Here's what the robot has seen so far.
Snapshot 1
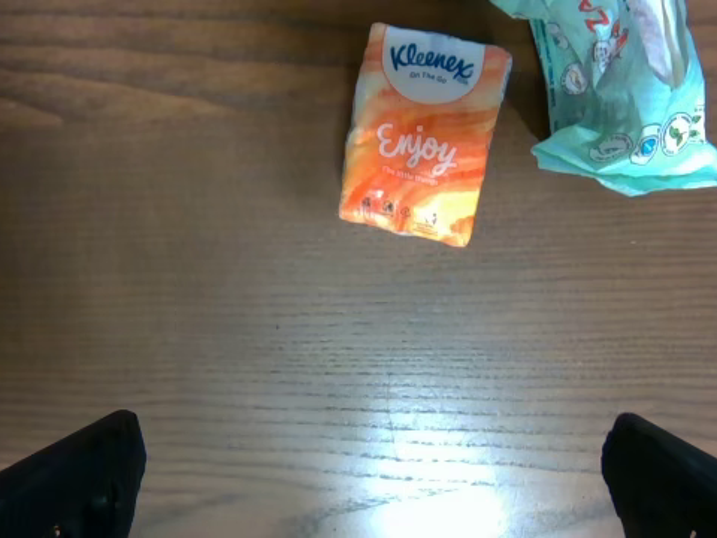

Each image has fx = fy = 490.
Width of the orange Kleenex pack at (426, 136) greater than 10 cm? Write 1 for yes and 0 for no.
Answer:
0
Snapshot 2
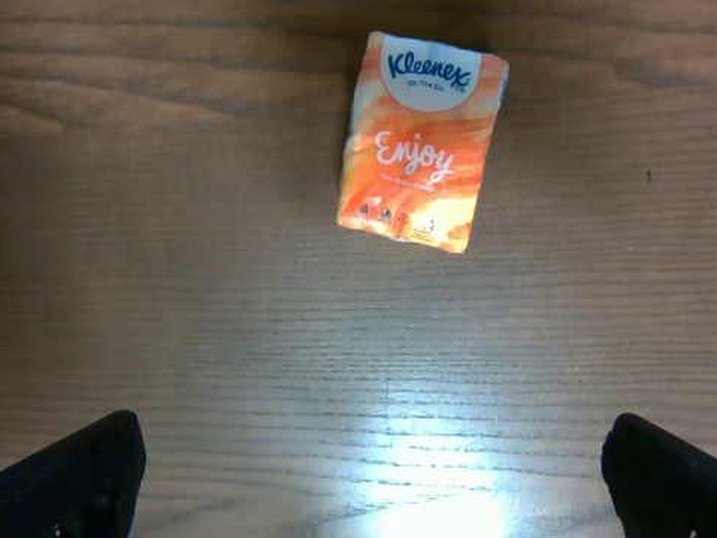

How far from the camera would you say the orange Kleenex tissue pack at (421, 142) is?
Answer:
17.6 cm
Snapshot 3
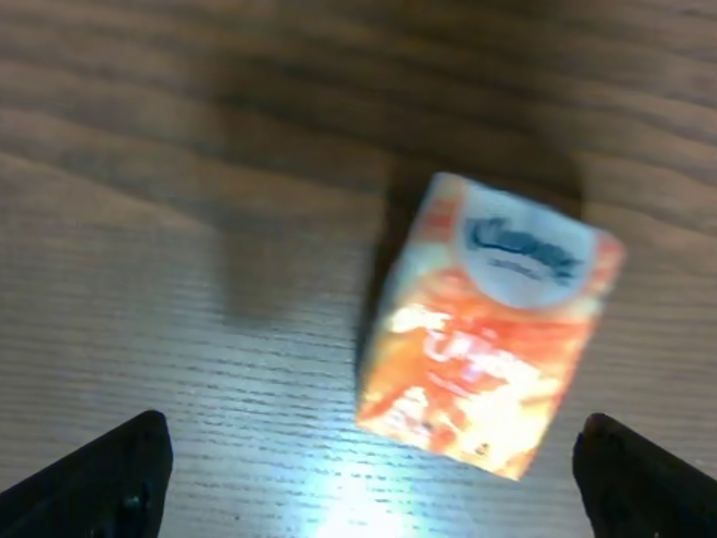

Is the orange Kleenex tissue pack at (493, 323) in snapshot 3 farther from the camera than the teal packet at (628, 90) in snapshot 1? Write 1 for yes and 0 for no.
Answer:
0
